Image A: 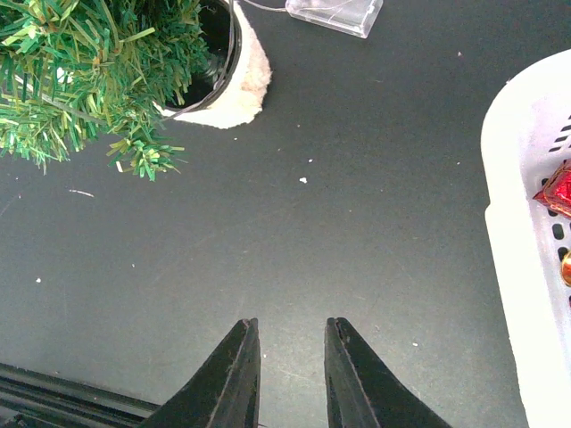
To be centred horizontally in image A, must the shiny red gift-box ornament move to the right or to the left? Left
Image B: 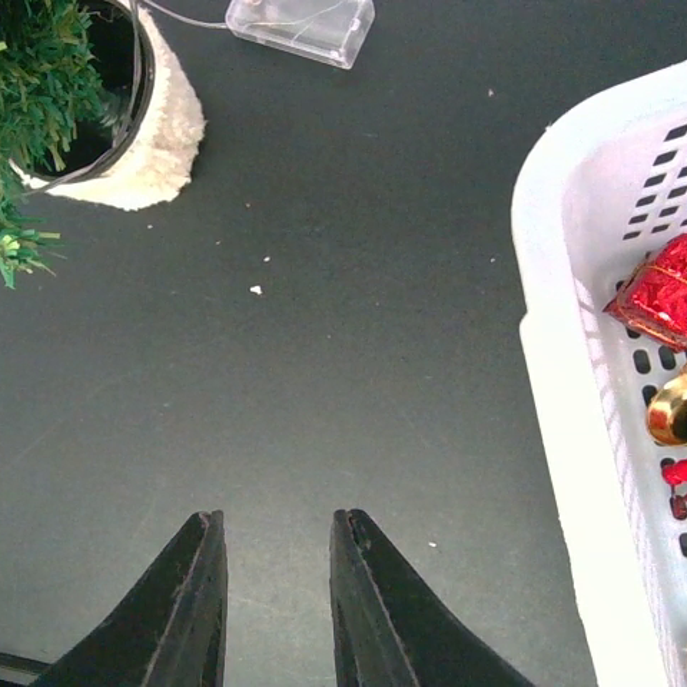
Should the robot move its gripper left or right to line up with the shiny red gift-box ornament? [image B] Right
